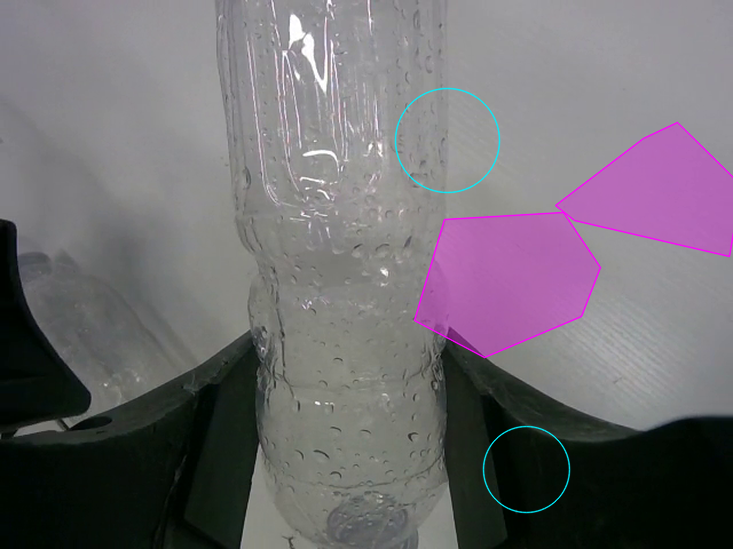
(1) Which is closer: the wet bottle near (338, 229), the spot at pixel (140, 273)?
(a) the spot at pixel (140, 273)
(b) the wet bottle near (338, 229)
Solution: b
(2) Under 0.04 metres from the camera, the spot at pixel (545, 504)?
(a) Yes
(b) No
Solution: b
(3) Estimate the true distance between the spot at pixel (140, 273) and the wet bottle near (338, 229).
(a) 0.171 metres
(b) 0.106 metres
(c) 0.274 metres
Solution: c
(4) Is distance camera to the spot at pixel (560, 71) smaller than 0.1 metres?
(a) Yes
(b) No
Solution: b
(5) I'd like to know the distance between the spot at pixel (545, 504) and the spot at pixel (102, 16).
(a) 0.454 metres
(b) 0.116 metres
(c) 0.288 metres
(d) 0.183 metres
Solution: a
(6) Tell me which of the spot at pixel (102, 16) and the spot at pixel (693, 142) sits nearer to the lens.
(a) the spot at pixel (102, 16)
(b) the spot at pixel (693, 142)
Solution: b
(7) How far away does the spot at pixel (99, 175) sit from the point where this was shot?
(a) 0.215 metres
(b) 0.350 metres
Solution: b
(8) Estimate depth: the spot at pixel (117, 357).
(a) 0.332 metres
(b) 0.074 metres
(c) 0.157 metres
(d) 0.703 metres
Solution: a
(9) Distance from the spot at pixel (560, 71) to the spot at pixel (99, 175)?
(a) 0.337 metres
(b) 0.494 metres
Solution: a
